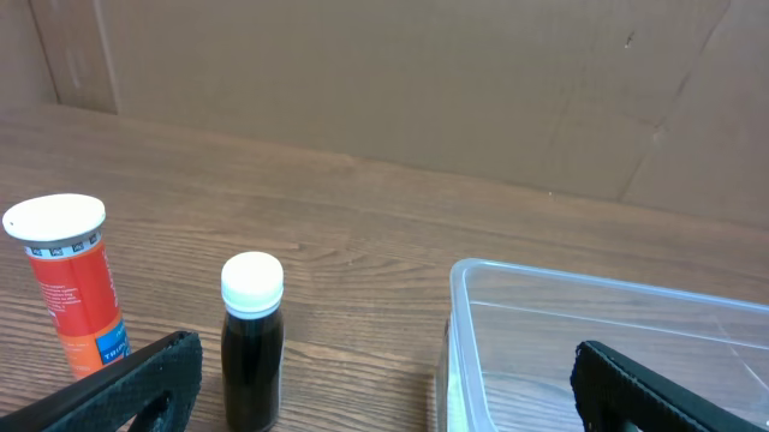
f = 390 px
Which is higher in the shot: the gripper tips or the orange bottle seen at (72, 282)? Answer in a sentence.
The orange bottle seen at (72, 282) is higher in the shot.
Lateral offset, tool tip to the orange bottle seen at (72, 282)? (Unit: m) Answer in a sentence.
Centering the tool tip on the orange bottle seen at (72, 282) calls for a sideways translation of 0.137 m left.
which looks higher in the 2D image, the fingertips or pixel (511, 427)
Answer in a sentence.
The fingertips are higher in the 2D image.
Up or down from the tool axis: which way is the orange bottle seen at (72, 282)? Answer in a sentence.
For pointing at the orange bottle seen at (72, 282), the required vertical shift in gripper coordinates is down.
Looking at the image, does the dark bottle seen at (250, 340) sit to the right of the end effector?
No.
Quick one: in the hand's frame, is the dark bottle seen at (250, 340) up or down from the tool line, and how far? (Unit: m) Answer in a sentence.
The gripper's vertical error to the dark bottle seen at (250, 340), expressed in its own frame, is 0.065 m down.
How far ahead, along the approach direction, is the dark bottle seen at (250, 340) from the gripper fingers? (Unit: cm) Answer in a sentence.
To be level with the dark bottle seen at (250, 340), the gripper must still advance 7.3 cm.
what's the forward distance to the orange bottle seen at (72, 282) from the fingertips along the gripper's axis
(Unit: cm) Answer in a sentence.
The fingertips would draw even with the orange bottle seen at (72, 282) after a forward move of 6.8 cm.
